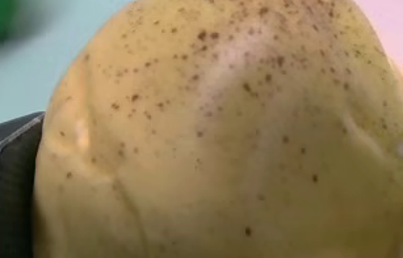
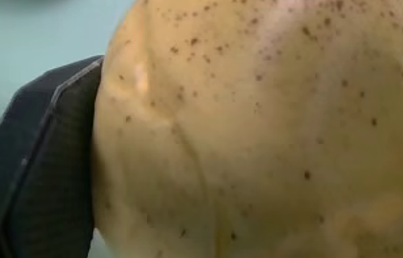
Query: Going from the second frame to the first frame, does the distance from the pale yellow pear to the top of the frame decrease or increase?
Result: increase
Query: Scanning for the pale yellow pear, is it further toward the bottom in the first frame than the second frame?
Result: yes
